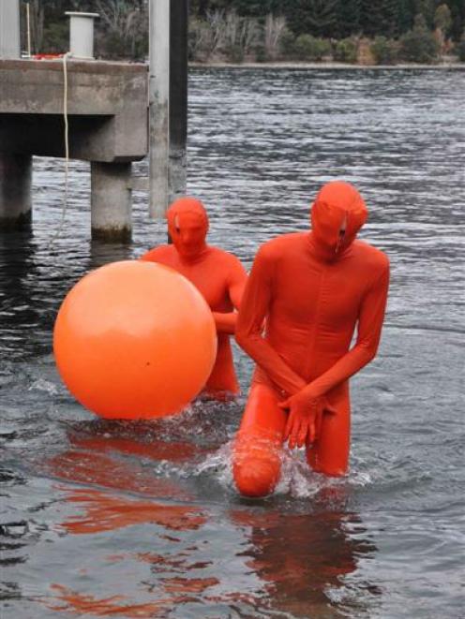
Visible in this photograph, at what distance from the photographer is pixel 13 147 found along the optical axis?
732 inches

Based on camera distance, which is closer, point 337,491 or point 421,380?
point 337,491

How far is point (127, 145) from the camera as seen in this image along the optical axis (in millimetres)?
16750

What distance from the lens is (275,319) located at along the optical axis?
8.30m

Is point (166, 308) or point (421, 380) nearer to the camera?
point (166, 308)

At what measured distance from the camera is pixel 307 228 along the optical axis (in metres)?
21.4

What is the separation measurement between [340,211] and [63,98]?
8.87 metres

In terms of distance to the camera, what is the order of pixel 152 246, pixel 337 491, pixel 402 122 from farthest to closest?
pixel 402 122 → pixel 152 246 → pixel 337 491

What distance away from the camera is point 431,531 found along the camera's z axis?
8242 mm

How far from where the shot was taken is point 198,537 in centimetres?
800

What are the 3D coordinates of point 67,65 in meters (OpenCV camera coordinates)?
(-1.93, -2.86, 15.79)

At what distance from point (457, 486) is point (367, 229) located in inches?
496

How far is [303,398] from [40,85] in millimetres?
8699

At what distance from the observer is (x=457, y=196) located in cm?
2602

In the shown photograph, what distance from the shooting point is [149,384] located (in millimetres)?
9281

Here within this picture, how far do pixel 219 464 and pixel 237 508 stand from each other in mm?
744

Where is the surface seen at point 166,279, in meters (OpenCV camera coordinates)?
(-0.46, -0.21, 9.43)

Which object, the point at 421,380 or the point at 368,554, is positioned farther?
the point at 421,380

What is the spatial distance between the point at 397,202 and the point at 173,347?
1628cm

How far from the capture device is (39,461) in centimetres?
937

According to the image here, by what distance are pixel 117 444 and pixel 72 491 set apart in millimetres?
913

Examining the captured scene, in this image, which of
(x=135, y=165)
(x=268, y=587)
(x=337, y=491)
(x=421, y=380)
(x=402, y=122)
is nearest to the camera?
(x=268, y=587)

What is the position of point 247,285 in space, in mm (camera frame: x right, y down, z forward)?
(87, -145, 8055)
